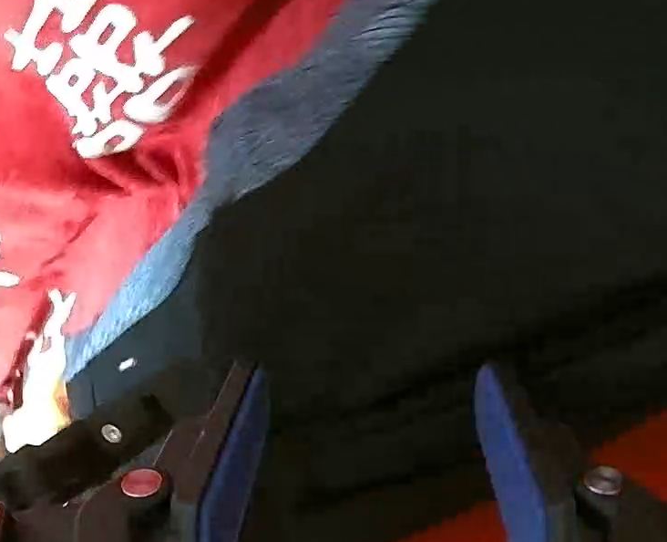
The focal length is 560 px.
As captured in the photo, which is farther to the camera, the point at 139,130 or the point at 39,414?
the point at 39,414

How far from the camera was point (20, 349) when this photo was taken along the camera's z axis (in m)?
0.76

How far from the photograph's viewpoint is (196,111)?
39.9 cm

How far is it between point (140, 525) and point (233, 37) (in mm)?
304

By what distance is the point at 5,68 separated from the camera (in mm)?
364

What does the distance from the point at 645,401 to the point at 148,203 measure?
43.2 centimetres

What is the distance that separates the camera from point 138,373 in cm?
38.9

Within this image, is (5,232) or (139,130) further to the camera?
(5,232)

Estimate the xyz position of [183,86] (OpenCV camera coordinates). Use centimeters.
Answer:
(-9.7, -11.6, 33.7)

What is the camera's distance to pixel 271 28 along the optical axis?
0.32 meters

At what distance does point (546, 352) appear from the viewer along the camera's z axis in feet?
0.43

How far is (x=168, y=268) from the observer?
0.34 meters

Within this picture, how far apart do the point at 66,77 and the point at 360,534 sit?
357mm

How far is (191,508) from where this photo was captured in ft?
0.25

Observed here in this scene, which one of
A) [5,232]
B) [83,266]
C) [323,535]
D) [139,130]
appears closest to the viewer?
[323,535]

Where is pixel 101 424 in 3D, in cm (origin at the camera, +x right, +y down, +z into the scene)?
(-7.0, 4.7, 15.5)

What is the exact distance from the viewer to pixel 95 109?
37.1 cm

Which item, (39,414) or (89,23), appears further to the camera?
(39,414)

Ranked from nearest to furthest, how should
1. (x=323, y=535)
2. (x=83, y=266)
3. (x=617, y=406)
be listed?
(x=617, y=406), (x=323, y=535), (x=83, y=266)

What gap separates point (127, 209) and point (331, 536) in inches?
15.45

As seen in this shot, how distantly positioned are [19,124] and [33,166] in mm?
38

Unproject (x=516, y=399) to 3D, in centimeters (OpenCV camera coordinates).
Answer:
(3.4, 2.4, 9.9)

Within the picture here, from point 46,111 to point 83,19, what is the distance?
11.8cm
